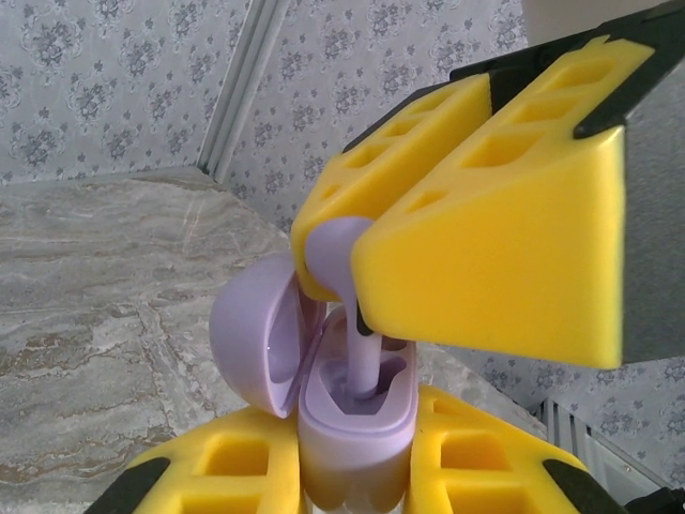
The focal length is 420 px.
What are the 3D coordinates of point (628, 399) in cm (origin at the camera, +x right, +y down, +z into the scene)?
(42.6, 21.5, 62.9)

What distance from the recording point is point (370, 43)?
2.120 feet

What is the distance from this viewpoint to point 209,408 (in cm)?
38.1

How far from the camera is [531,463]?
6.0 cm

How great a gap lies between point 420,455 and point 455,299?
0.080ft

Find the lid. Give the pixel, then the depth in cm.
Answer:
(258, 333), 6.3 cm

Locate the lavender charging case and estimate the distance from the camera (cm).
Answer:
(359, 423), 6.4 cm

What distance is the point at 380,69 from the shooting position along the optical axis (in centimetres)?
65.0

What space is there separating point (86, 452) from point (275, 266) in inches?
12.65

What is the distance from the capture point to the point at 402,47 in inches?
24.72

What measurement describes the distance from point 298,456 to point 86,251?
0.49 m

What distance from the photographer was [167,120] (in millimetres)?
673

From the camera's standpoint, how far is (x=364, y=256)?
0.06 metres

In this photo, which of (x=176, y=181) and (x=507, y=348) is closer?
(x=507, y=348)

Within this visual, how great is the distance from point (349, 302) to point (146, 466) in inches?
1.51

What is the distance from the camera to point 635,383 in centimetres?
62.0

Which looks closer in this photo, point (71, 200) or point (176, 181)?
point (71, 200)

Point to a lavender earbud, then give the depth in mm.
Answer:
[340,256], 68 mm

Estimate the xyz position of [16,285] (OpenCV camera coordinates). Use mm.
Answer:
(-309, 26, 388)

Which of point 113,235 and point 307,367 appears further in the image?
point 113,235
